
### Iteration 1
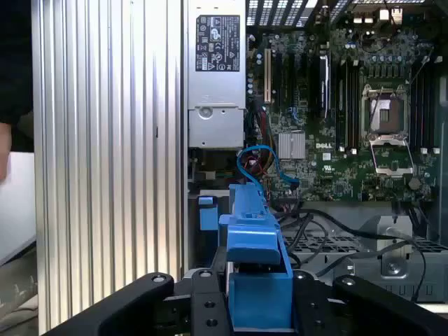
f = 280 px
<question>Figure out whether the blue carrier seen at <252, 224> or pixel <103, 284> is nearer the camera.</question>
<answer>the blue carrier seen at <252, 224></answer>

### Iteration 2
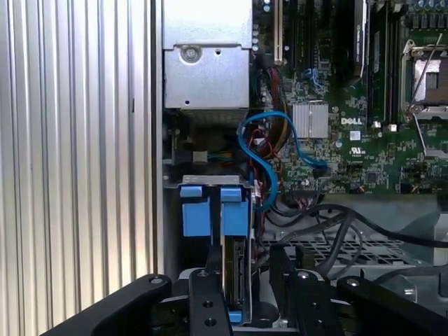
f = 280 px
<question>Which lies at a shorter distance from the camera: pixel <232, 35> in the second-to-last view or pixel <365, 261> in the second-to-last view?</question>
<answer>pixel <232, 35> in the second-to-last view</answer>
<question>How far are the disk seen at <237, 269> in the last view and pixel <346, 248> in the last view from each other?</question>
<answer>around 16.8 cm</answer>
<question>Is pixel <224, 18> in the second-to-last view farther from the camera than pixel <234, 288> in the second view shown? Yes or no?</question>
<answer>yes</answer>
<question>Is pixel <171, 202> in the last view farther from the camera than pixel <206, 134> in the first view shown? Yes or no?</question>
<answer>no</answer>
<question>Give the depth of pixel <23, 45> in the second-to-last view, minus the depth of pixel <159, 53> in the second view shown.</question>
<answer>32.7 cm</answer>
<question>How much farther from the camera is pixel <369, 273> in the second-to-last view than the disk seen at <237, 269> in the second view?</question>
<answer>16.2 cm</answer>
